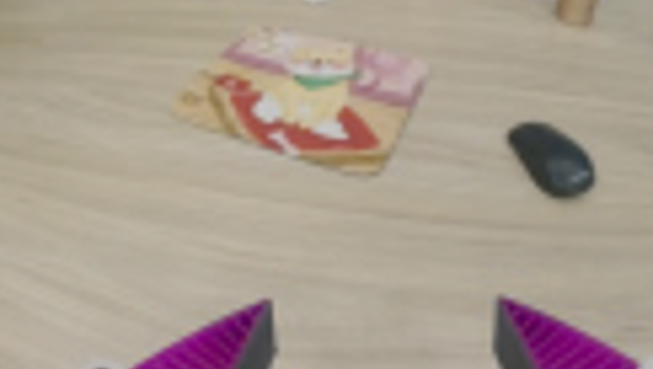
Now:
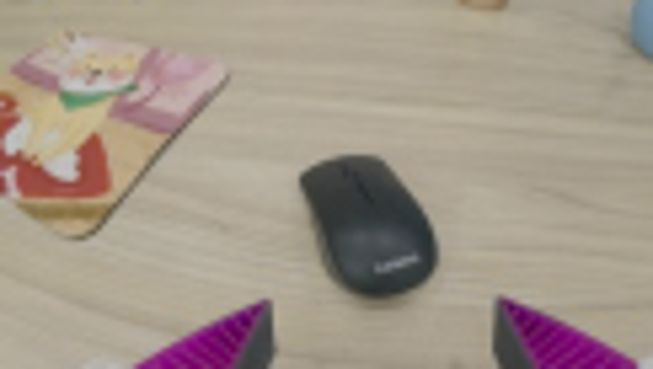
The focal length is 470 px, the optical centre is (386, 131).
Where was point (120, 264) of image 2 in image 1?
[407, 188]
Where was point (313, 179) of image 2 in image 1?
[517, 134]
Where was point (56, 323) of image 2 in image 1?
[370, 229]
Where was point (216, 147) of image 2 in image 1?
[441, 116]
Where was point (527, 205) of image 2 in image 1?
[628, 154]
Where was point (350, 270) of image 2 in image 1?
[556, 181]
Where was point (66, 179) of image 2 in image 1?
[338, 137]
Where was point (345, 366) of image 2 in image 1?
[557, 233]
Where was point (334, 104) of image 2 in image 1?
[505, 91]
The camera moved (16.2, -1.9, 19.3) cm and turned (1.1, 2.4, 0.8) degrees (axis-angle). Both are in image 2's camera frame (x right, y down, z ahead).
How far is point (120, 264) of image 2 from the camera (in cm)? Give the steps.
In image 1: (407, 188)
Lens distortion: too large to triangulate
Depth by eye ≈ 24.1 cm
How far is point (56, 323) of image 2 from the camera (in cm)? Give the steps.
In image 1: (370, 229)
Lens distortion: too large to triangulate
Depth by eye ≈ 20.2 cm
